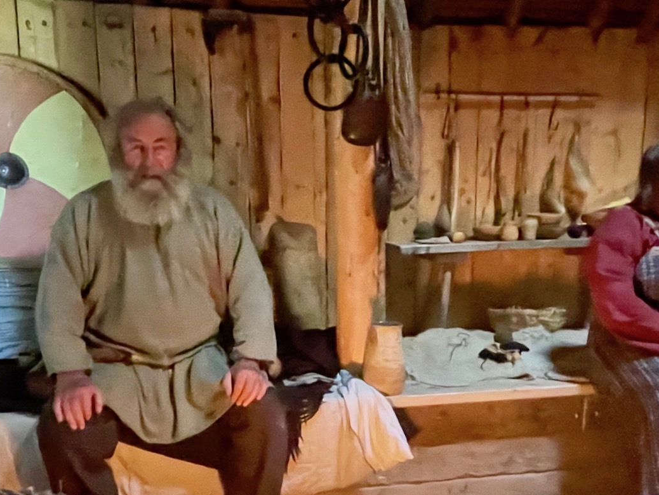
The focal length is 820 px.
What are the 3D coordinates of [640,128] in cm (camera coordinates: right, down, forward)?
(170, -64, 450)

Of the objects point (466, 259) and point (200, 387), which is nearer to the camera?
point (200, 387)

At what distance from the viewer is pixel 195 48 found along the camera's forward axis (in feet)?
13.4

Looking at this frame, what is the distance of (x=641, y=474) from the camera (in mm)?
2671

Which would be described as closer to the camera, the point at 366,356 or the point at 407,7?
the point at 366,356

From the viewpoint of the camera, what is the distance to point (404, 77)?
11.3 ft

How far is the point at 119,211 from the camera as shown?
2.78 metres

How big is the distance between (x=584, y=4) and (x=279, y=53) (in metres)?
1.56

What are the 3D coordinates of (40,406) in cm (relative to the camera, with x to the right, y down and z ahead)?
(-97, 54, 279)

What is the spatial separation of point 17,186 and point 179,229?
1.45 m

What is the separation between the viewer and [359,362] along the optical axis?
321cm

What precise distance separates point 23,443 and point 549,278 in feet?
9.34

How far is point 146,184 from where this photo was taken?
9.01 feet

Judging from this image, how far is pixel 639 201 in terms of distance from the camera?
9.87 ft

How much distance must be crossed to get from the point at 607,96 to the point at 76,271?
3.01 m

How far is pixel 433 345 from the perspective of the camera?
12.2ft

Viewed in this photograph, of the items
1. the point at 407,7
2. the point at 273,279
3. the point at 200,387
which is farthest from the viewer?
the point at 407,7

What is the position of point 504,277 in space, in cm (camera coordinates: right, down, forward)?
(94, 17, 437)

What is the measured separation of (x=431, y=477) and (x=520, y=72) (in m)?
2.26

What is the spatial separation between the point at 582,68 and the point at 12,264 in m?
2.99

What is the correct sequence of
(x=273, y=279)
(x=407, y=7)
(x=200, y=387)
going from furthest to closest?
(x=407, y=7) → (x=273, y=279) → (x=200, y=387)

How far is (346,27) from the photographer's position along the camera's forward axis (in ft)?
9.64
